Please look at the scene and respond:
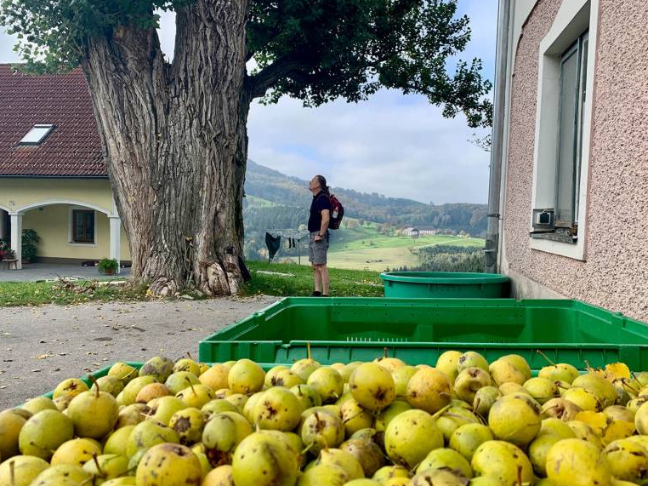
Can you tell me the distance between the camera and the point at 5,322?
964cm

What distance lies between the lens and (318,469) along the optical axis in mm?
1353

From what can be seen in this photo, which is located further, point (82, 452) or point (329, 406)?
point (329, 406)

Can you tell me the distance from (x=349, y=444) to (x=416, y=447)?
17 cm

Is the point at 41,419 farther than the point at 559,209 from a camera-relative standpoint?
No

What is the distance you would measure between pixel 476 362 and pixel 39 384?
5.03m

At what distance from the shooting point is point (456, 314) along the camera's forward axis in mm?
3752

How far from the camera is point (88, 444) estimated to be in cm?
156

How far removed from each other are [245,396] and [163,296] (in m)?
10.3

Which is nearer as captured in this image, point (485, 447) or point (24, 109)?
point (485, 447)

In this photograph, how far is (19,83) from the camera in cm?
2669

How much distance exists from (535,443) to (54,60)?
525 inches

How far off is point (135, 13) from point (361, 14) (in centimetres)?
523

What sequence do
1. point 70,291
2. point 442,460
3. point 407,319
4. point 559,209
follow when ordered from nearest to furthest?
point 442,460
point 407,319
point 559,209
point 70,291

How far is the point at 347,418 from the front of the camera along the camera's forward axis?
1.73m

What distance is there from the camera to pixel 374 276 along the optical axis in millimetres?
22100

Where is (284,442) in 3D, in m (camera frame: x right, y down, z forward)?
(-0.09, 0.44, 1.38)

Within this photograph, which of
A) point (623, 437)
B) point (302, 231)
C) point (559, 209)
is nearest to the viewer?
point (623, 437)

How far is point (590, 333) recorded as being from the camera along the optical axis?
3562mm

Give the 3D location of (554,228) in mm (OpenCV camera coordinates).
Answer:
(2273, -143, 6138)

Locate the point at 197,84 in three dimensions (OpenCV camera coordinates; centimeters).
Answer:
(-244, -305, 1194)

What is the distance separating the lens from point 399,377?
1955mm

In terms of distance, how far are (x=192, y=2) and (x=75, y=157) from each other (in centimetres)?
1331
